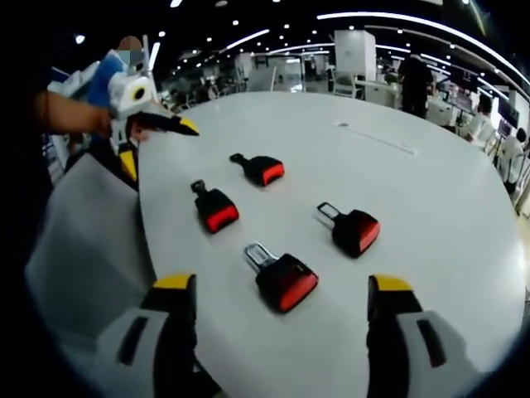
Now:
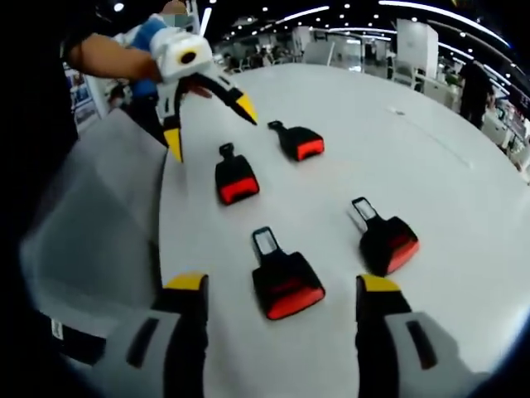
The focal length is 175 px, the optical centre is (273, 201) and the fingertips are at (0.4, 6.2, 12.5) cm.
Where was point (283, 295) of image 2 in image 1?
[287, 288]
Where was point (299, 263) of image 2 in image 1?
[290, 260]
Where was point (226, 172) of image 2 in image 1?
[206, 205]
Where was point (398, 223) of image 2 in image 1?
[358, 214]
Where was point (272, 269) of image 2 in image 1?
[271, 271]
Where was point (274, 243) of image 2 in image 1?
[265, 253]
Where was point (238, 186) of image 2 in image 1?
[221, 214]
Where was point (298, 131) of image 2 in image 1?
[259, 160]
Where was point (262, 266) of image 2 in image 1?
[260, 272]
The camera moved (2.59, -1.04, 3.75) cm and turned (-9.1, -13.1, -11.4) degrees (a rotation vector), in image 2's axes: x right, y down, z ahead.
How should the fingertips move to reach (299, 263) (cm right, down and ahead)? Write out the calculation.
Same point in image 1: (290, 260)
Lens distortion: small
Corrected for the turn = (290, 260) rotated by (9.1, 13.1, 11.4) degrees = (321, 238)
Disparity in y = 238 - 263 = -25 px
Pixels from centre = 238 - 201 = 37 px
Depth = (focal length * move down - pixels from centre * move ahead) / disparity = (175 * (-1.04) - 37 * 3.75) / (-25) = (-182 - 138.75) / (-25) = -320.75 / (-25) = 12.8 cm
Right of the camera: about 2.0 cm
Down from the camera: about 4.8 cm
From the fingertips = (right, down, depth) - fingertips = (2.0, 4.8, 12.8) - (0.4, 6.2, 12.5) = (1.6, -1.4, 0.3) cm
Between the fingers? maybe
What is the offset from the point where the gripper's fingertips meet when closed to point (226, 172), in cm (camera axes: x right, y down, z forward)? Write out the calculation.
Same point in image 1: (206, 205)
Lens distortion: small
Corrected for the turn = (206, 205) rotated by (9.1, 13.1, 11.4) degrees = (251, 169)
Disparity in x = 251 - 226 = 25 px
Pixels from centre = 251 - 273 = -22 px
Depth = (focal length * move right - pixels from centre * move ahead) / disparity = (175 * 2.59 - (-22) * 3.75) / 25 = (453.25 - (-82.5)) / 25 = 535.75 / 25 = 21.4 cm
Right of the camera: about -5.9 cm
Down from the camera: about -3.7 cm
From the fingertips = (right, down, depth) - fingertips = (-5.9, -3.7, 21.4) - (0.4, 6.2, 12.5) = (-6.3, -9.9, 8.9) cm
Between the fingers? no
